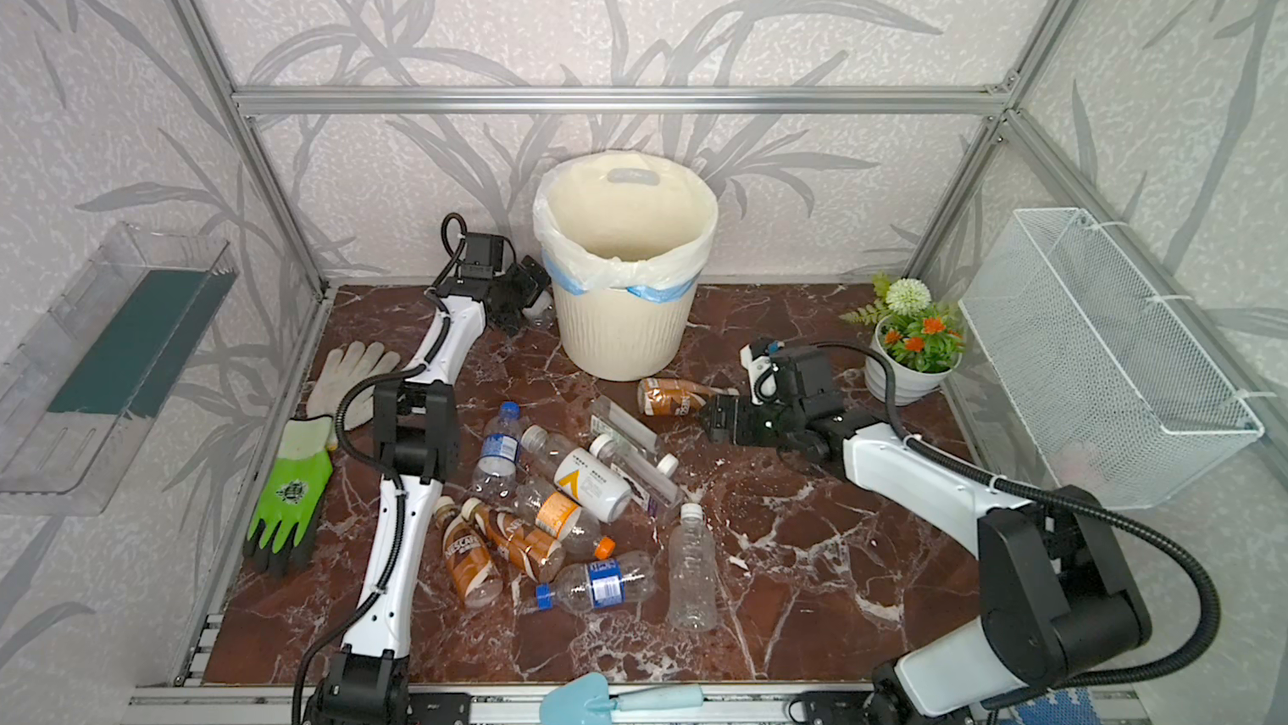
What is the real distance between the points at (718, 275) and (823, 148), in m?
0.32
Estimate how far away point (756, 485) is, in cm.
96.6
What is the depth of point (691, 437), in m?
1.02
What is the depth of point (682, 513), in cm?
89.7
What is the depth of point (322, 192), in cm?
112.1
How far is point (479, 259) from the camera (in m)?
0.96
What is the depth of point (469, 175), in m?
1.10
